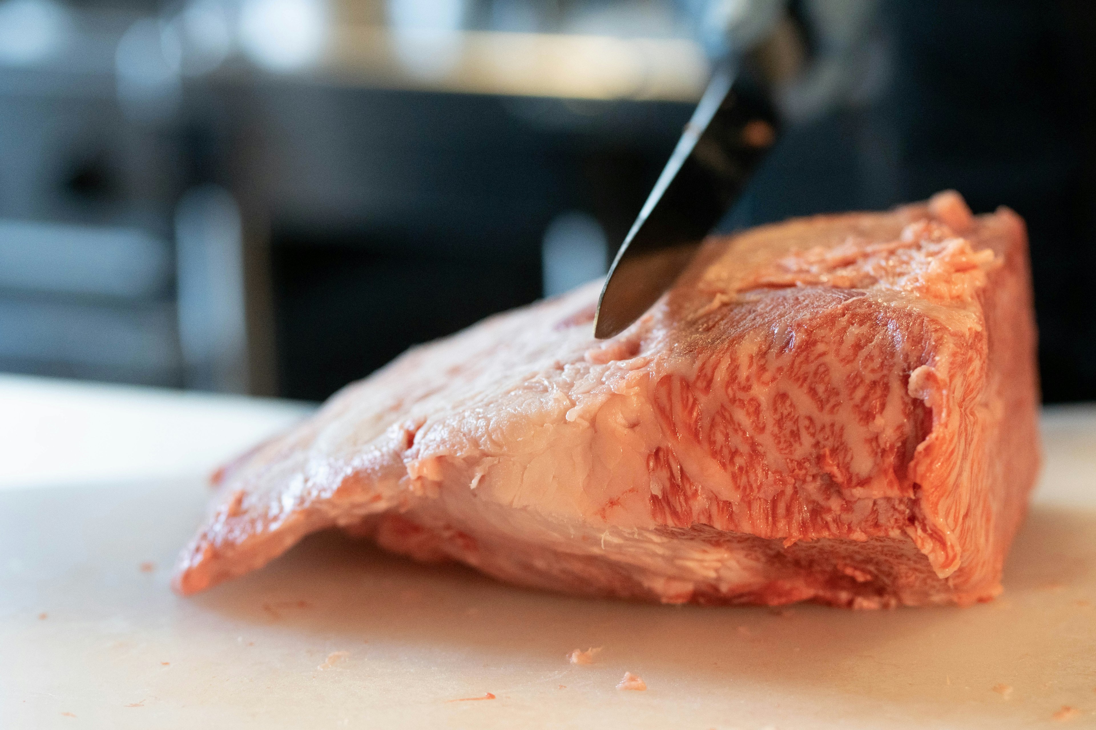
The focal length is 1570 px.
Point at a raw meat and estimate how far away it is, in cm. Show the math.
Position in the image: (695, 429)
Endpoints: (215, 508), (1030, 377)
Apparent size = √((1030 - 215)² + (508 - 377)²) = 825 px
True size ≈ 26.4 cm
Distance from the camera = focal length × true size / apparent size = 1570 × 26.4 / 825 = 50.2 cm
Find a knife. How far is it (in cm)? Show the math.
Position in the image: (688, 196)
Endpoints: (603, 338), (754, 87)
Apparent size = √((754 - 603)² + (338 - 87)²) = 293 px
True size ≈ 10.6 cm
Distance from the camera = focal length × true size / apparent size = 1570 × 10.6 / 293 = 56.8 cm
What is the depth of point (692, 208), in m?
0.562
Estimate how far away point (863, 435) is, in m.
0.466
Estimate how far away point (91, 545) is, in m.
0.600
